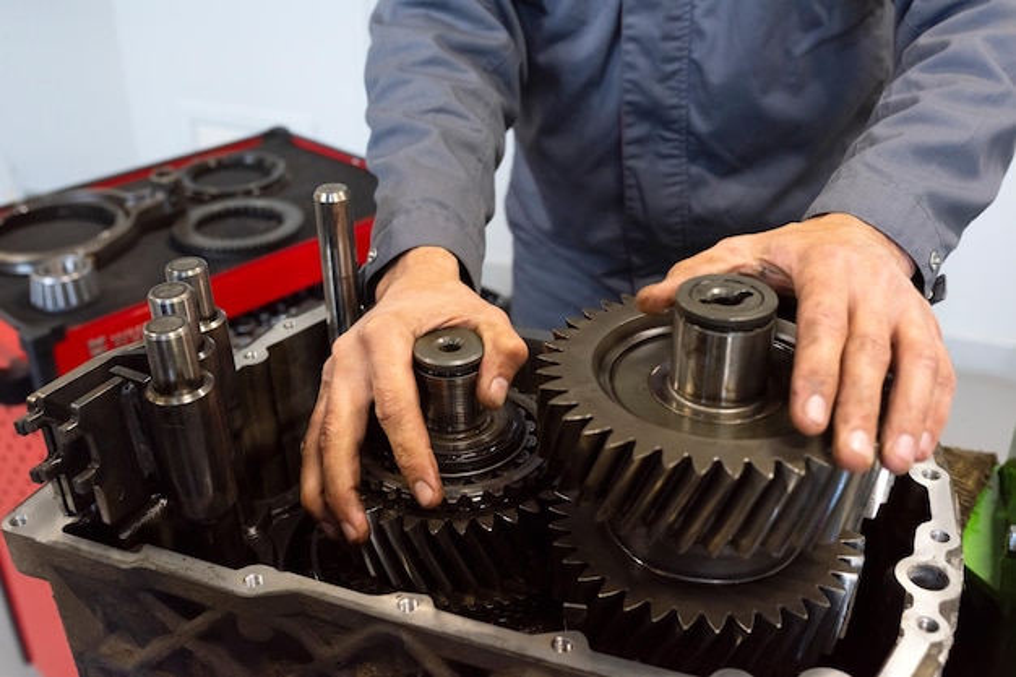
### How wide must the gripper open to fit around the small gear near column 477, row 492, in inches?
I'd put it at 4.0 inches.

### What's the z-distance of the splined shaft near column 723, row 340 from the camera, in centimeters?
71.4 centimeters.

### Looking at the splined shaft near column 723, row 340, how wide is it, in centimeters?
That'd be about 4.7 centimeters.

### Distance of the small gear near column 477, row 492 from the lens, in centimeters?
Depth: 81.9 centimeters.

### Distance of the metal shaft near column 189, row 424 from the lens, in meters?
0.776 meters.

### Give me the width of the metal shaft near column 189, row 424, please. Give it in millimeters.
39 millimeters, roughly.

